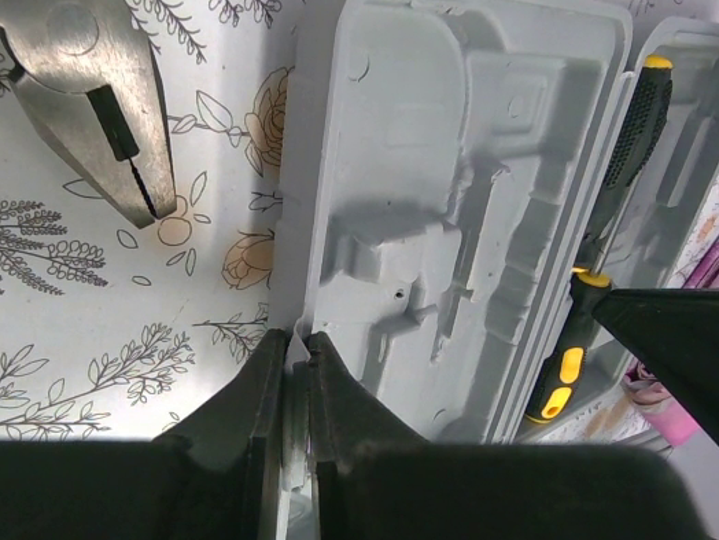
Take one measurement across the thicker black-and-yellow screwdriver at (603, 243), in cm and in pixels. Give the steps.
Physical size: about 17.6 cm
Edge pixels: (544, 422), (665, 58)
Size in the image = sqrt((665 - 544)^2 + (422 - 58)^2) = 384 px
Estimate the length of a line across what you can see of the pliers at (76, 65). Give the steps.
Physical size: about 2.3 cm
Edge pixels: (17, 95), (142, 33)
Size in the image = sqrt((142 - 17)^2 + (95 - 33)^2) = 140 px
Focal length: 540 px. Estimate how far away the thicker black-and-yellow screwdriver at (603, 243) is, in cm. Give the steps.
Depth = focal length * physical size / size in the image = 540 * 17.6 / 384 = 24.8 cm
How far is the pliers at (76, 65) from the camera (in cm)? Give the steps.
Depth = focal length * physical size / size in the image = 540 * 2.3 / 140 = 8.9 cm
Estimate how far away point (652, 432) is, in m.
0.545
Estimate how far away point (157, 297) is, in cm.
13.7
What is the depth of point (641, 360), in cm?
23.7
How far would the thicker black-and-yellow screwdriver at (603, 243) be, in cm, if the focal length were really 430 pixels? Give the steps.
Depth = focal length * physical size / size in the image = 430 * 17.6 / 384 = 19.7 cm
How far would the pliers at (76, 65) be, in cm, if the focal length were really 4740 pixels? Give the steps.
Depth = focal length * physical size / size in the image = 4740 * 2.3 / 140 = 77.9 cm
